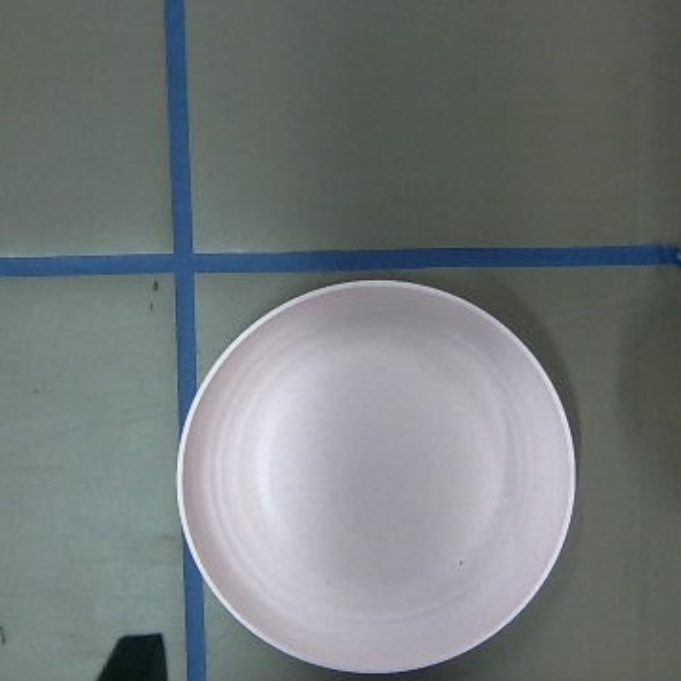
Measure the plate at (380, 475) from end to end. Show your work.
Actual span ≈ 20.0 cm
Opposite edges: (178, 476), (575, 476)
Span in pixels = 575 − 178 = 397 px
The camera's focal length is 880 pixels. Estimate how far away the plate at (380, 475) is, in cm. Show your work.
Distance from the camera = focal length × actual span ÷ span in pixels = 880 × 20.0 ÷ 397 = 44.3 cm
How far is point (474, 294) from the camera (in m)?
0.464
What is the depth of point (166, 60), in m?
0.449
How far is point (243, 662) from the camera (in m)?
0.478
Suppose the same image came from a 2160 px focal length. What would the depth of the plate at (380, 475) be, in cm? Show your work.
Distance from the camera = focal length × actual span ÷ span in pixels = 2160 × 20.0 ÷ 397 = 108.8 cm
